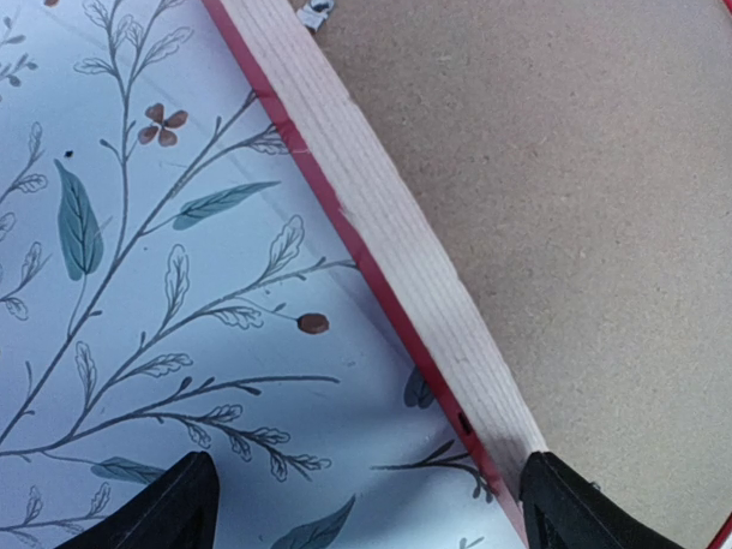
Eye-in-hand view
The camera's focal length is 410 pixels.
Looking at this photo, what's the depth of the spot at pixel (196, 171)?
~10.0 centimeters
The spot at pixel (220, 385) is how far from the camera?
~9.9 centimeters
What depth would a depth sensor at the camera report for the spot at pixel (337, 481)?
~10.4 centimeters
is the spot at pixel (144, 429) behind the spot at pixel (593, 196) depth-wise
nope
please estimate depth for the spot at pixel (175, 531)
~7.0 centimeters
Is the spot at pixel (515, 518) at less than 5 centimeters from the camera?
nope
Now find how far the spot at pixel (144, 429) is from the spot at pixel (175, 531).
~3.3 centimeters
